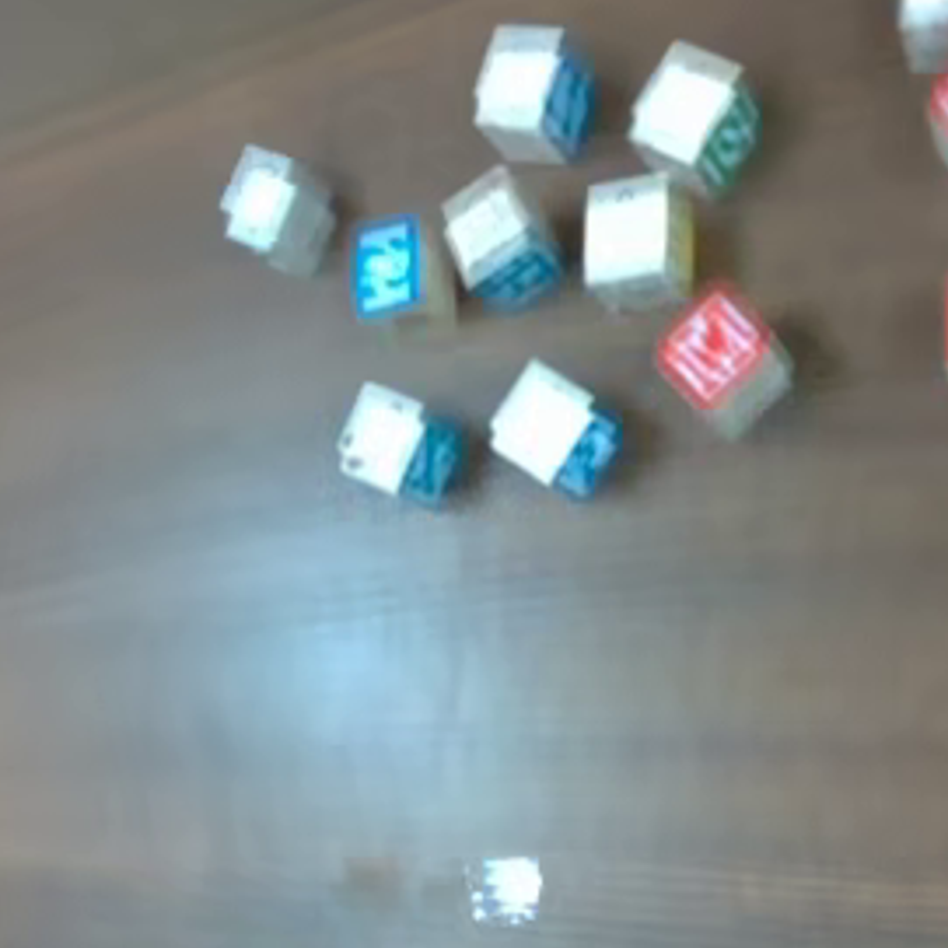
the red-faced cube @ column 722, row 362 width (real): 4.1 centimetres
